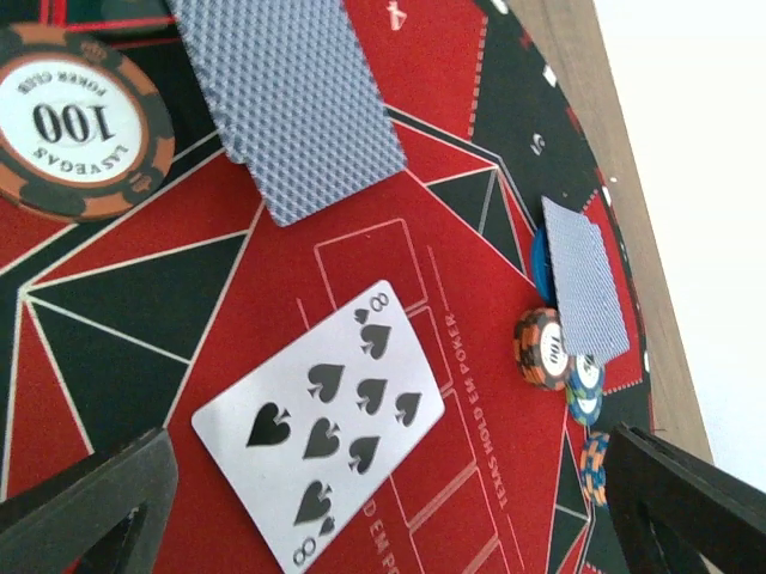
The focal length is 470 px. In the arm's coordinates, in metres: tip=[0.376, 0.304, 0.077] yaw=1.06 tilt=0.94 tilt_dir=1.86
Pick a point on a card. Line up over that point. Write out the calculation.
Card: pixel (309, 433)
Spot straight below the gripper: (255, 429)
Gap right in the image ≈ 0.018 m
Gap up in the image ≈ -0.002 m
Image right, in the arm's axes = (cos(yaw), sin(yaw)) = (cos(1.06), sin(1.06)) = (0.489, 0.872)
Image up, in the arm's axes = (-sin(yaw), cos(yaw)) = (-0.872, 0.489)
Move = gap right · image right + gap up · image up = 0.018 · (0.489, 0.872) + (-0.002) · (-0.872, 0.489) = (0.011, 0.015) m
New position = tip + move = (0.376, 0.304) + (0.011, 0.015) = (0.387, 0.319) m
Distance to move = √(0.011² + 0.015²) = 0.019 m
Lined up already (within 0.02 m)? 0.019 < 0.02, so yes
